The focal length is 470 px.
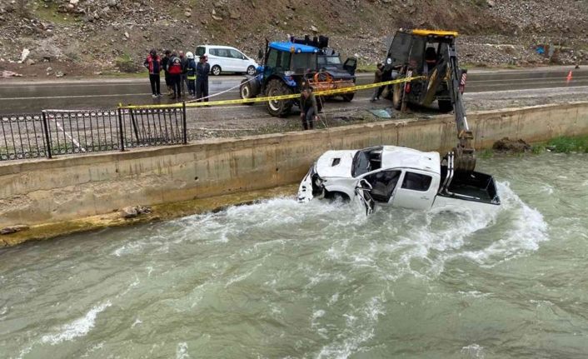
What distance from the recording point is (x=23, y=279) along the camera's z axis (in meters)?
8.08

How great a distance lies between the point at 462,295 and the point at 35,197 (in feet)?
27.3

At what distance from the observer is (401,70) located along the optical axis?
15.9m

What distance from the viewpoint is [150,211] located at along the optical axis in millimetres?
10461

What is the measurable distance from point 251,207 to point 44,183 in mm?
4334

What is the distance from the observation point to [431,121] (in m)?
14.8

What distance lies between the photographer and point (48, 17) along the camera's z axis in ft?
79.2

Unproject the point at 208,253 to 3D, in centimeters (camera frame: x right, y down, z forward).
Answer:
(-163, 142, 905)

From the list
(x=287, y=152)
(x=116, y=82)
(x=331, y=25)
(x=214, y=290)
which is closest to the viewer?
(x=214, y=290)

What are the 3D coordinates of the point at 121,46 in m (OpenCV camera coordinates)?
(-8.78, -6.77, 24.08)

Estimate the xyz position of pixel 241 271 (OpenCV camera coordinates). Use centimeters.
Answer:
(-93, 164, 848)

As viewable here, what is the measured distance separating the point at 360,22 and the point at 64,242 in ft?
94.8

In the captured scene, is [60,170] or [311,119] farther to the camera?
[311,119]

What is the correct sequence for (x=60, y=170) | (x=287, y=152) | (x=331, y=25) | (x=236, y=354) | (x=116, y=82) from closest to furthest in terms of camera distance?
(x=236, y=354) < (x=60, y=170) < (x=287, y=152) < (x=116, y=82) < (x=331, y=25)

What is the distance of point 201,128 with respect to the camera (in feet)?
41.0

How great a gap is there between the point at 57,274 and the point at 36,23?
1965 centimetres

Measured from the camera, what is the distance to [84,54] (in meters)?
23.0

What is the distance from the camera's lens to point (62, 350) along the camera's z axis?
654cm

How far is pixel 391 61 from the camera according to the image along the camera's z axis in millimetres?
16422

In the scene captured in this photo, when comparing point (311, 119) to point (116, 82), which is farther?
point (116, 82)

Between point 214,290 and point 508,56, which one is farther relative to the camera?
point 508,56

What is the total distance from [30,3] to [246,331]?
24193 mm

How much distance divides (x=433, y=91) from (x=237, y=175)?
264 inches
